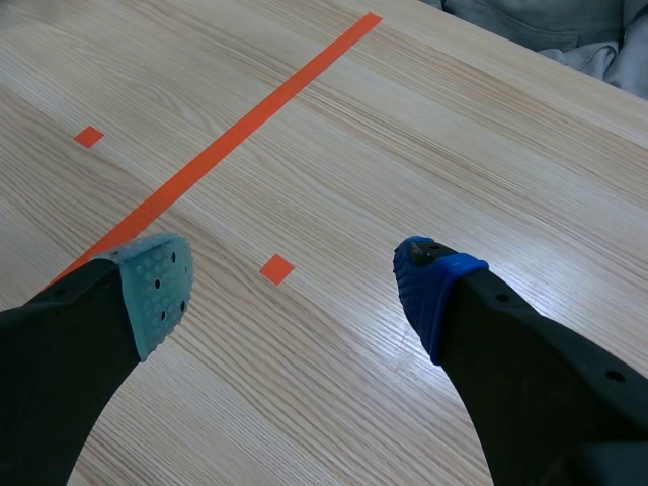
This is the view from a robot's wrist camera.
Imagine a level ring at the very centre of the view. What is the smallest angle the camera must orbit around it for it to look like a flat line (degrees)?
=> 61 deg.
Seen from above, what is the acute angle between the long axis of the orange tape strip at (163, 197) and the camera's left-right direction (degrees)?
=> 53 deg.
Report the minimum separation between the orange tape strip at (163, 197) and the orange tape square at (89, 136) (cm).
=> 8.0 cm.
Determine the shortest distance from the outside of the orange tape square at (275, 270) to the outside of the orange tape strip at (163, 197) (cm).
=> 9.8 cm.
